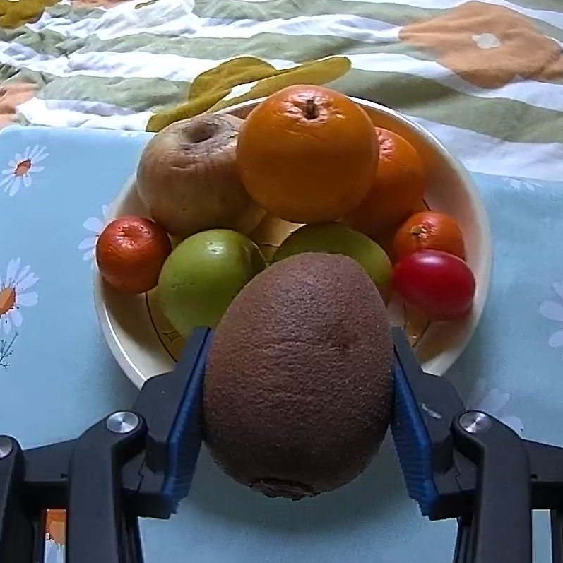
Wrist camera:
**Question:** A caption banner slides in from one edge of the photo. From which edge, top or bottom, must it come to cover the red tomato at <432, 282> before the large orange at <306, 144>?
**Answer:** Bottom

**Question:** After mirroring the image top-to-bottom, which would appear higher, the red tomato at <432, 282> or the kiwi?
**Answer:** The kiwi

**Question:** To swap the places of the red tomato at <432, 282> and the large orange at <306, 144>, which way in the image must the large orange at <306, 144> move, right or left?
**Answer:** Right

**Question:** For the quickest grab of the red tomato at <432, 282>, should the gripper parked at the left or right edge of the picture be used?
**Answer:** Right

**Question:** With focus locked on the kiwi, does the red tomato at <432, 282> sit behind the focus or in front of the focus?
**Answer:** Behind the focus

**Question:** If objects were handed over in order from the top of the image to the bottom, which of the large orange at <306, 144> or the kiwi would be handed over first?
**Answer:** The large orange

